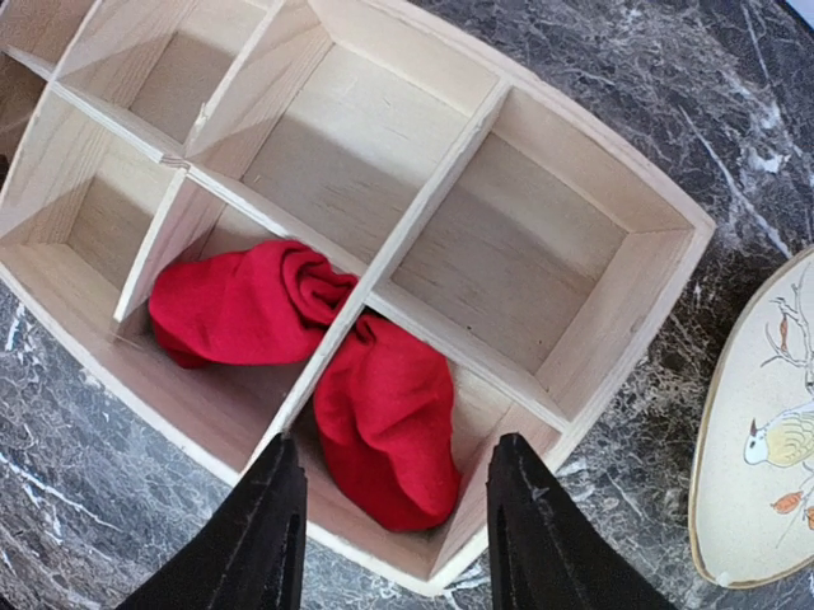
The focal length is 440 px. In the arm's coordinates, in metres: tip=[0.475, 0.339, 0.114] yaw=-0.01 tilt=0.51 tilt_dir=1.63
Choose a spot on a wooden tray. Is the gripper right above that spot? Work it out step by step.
Wooden tray: pixel (205, 127)
Spot straight below the gripper: (408, 378)
Error right in the image ~ -0.069 m
Error up in the image ~ 0.085 m
Image right, in the arm's axes = (cos(yaw), sin(yaw)) = (cos(-0.01), sin(-0.01)) = (1.000, -0.010)
Image up, in the arm's axes = (-sin(yaw), cos(yaw)) = (0.010, 1.000)
Move = error right * image right + error up * image up = -0.069 * (1.000, -0.010) + 0.085 * (0.010, 1.000) = (-0.068, 0.086) m
Goal = tip + move = (0.475, 0.339) + (-0.068, 0.086) = (0.407, 0.425) m
Distance to move = sqrt((-0.068)**2 + 0.086**2) = 0.110 m
Lined up (within 0.02 m)? 0.110 >= 0.02, so no
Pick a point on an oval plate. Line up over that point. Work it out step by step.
Oval plate: pixel (753, 469)
Spot straight below the gripper: (408, 378)
Error right in the image ~ 0.179 m
Error up in the image ~ -0.062 m
Image right, in the arm's axes = (cos(yaw), sin(yaw)) = (cos(-0.01), sin(-0.01)) = (1.000, -0.010)
Image up, in the arm's axes = (-sin(yaw), cos(yaw)) = (0.010, 1.000)
Move = error right * image right + error up * image up = 0.179 * (1.000, -0.010) + (-0.062) * (0.010, 1.000) = (0.178, -0.064) m
Goal = tip + move = (0.475, 0.339) + (0.178, -0.064) = (0.653, 0.275) m
Distance to move = sqrt(0.178**2 + (-0.064)**2) = 0.189 m
Lined up to begin with (within 0.02 m)? 0.189 >= 0.02, so no
